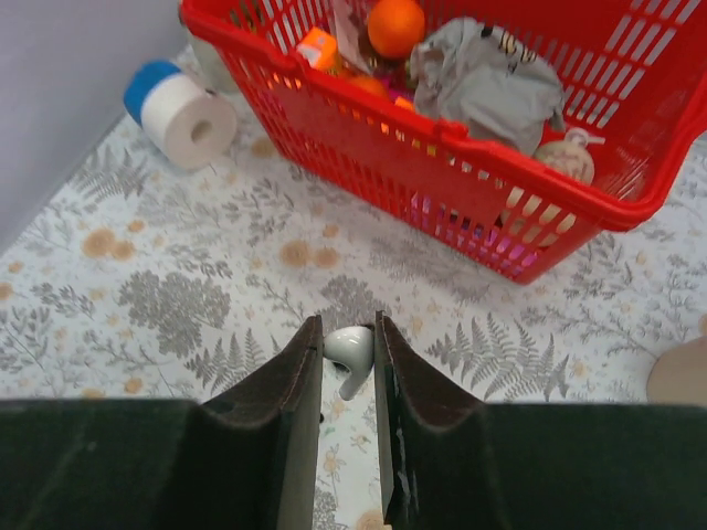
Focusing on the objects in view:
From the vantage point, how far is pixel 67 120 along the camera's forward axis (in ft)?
2.174

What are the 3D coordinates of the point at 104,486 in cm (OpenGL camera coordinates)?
(-1.8, -1.5, -3.0)

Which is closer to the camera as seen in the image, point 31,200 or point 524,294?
point 524,294

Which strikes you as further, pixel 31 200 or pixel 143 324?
pixel 31 200

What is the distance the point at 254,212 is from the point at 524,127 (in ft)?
1.150

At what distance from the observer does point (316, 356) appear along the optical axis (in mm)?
104

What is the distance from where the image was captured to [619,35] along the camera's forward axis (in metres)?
0.477

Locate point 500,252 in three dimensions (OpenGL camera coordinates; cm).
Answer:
(15.7, 1.9, -46.2)

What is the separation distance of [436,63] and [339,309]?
29.6cm

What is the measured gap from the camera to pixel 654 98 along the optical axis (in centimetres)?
46.5

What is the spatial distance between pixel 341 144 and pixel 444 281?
204mm

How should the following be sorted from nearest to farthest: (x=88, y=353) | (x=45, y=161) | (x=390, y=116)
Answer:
(x=390, y=116) < (x=88, y=353) < (x=45, y=161)

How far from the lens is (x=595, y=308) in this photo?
1.639ft

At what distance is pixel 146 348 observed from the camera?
0.531m

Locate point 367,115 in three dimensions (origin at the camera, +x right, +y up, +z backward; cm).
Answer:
(1.1, 12.8, -35.8)

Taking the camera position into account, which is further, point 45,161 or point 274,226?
point 45,161

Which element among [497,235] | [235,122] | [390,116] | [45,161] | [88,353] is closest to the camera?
[390,116]

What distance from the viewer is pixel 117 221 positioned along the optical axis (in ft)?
1.996

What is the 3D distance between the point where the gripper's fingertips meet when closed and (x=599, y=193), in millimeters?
224

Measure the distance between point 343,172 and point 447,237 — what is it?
15.0 centimetres

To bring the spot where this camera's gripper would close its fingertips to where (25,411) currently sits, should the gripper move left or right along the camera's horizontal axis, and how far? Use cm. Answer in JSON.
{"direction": "left", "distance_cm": 2.5}

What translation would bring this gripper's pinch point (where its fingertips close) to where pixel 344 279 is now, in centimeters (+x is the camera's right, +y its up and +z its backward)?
(-1.1, 0.7, -39.3)

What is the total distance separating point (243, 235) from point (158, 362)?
190 millimetres

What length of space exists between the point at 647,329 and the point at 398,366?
19.91 inches

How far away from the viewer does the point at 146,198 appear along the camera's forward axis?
0.619 m

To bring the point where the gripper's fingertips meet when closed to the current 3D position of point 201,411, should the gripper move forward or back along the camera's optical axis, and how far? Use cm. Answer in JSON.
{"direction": "back", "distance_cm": 11.5}

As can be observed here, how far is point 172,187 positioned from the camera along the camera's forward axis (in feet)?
2.042
